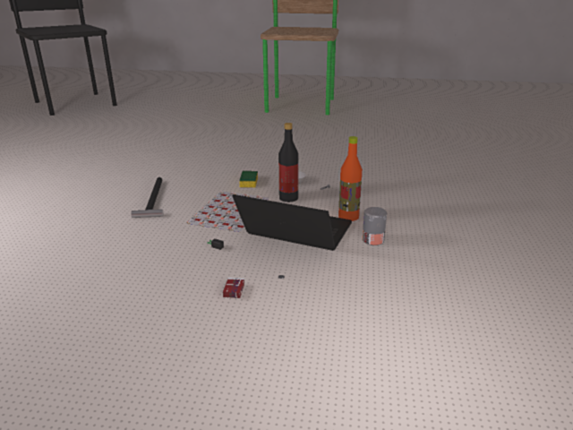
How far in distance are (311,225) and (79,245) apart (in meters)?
0.766

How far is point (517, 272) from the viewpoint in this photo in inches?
57.56

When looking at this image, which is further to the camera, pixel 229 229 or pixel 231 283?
pixel 229 229

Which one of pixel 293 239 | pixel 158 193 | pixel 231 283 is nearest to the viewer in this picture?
pixel 231 283

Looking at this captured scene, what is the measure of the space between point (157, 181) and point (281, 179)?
535 mm

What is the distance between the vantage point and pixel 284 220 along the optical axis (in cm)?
154.3

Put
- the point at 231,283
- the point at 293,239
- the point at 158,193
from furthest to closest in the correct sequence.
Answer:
the point at 158,193, the point at 293,239, the point at 231,283

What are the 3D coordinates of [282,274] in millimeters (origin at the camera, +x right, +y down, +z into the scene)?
(-12, 177, 1464)

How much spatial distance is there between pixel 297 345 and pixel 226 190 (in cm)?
95.9

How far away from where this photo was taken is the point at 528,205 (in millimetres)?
1872

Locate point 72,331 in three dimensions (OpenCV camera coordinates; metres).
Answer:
(-0.535, 0.291, 1.248)

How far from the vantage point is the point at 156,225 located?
1.747 meters

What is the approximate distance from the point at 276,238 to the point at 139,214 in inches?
20.49

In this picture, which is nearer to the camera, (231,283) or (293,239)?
(231,283)

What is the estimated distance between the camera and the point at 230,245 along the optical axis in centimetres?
162.1

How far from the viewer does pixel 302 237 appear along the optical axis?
158.7cm

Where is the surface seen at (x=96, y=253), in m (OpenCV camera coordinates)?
(-0.603, 0.123, 1.577)

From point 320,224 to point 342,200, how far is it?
0.924ft

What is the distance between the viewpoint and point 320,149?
2457mm

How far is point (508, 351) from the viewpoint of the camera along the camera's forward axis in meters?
1.163

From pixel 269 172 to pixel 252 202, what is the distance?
0.677 metres

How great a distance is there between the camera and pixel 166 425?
98.9 cm
